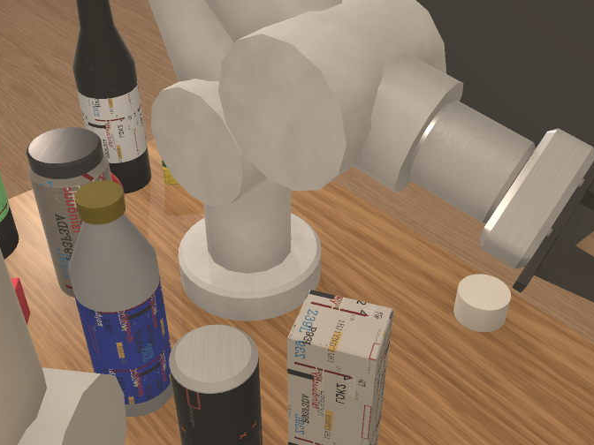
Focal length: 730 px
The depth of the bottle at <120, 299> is 19 inches.
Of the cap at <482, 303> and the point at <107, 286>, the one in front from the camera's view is the point at <107, 286>.
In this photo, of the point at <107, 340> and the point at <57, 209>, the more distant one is the point at <57, 209>.
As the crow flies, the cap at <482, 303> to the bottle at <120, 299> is 12 inches.
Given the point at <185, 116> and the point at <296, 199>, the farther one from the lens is the point at <296, 199>.
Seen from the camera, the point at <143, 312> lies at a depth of 20 inches.
